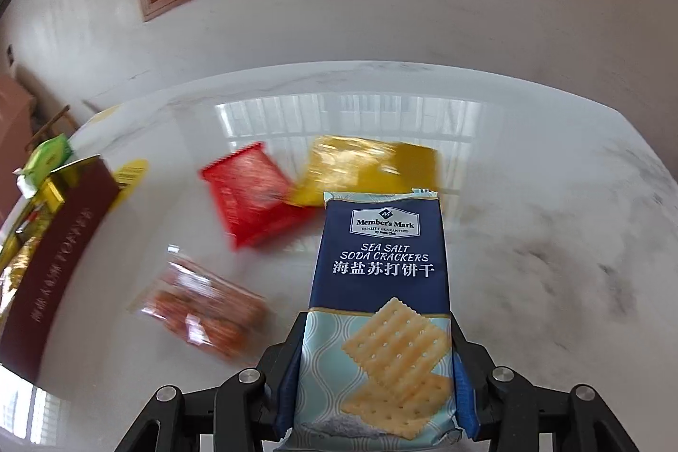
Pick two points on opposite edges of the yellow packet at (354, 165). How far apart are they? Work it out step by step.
True span: about 10.0 cm
Opposite edges: (302, 173), (438, 155)
Apparent span = sqrt((438 - 302)^2 + (173 - 155)^2) = 137 px
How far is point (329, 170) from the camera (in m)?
0.19
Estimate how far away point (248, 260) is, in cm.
16.8
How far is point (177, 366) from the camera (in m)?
0.12
